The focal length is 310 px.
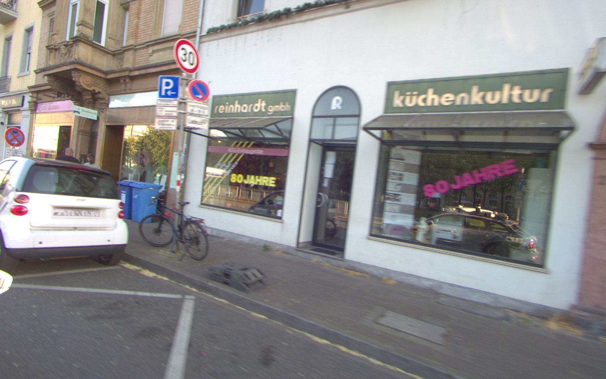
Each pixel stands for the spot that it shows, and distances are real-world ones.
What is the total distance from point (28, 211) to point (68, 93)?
10.1m

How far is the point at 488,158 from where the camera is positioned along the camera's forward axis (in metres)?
7.78

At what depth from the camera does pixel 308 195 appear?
6919 mm

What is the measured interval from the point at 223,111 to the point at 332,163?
323 cm

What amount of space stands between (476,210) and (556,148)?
5.79 m

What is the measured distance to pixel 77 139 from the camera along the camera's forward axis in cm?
1204

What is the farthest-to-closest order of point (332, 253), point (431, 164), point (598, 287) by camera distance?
point (431, 164) → point (332, 253) → point (598, 287)

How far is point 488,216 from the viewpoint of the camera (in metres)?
9.75

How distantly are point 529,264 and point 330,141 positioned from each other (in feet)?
12.9

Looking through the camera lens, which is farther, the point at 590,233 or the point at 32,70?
the point at 32,70

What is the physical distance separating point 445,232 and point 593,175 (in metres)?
2.79

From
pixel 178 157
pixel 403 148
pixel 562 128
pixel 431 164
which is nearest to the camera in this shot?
pixel 562 128

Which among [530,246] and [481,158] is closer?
[530,246]

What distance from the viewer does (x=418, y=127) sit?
4597 millimetres

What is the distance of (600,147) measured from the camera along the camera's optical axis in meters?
4.25

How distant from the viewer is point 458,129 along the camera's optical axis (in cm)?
437

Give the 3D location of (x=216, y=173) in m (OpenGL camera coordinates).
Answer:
(-2.38, 0.63, -8.44)

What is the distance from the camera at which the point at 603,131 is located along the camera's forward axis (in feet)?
14.0

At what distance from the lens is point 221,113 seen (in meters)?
8.07

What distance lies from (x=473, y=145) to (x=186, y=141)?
6.98 metres

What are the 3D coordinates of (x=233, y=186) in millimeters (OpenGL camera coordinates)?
(-2016, 327, -8905)

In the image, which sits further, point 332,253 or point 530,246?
point 332,253

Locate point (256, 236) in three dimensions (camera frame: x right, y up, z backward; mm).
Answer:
(-1137, -873, -7326)
